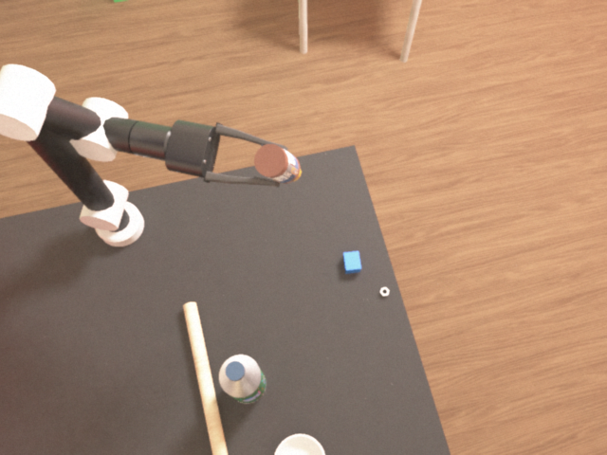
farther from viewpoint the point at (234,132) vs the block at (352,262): the block at (352,262)
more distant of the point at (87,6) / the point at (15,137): the point at (87,6)
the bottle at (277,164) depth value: 765mm
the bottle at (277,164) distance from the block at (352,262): 415mm
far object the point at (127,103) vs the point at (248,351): the point at (127,103)
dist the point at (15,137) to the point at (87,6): 1641mm
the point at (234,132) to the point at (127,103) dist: 1340mm
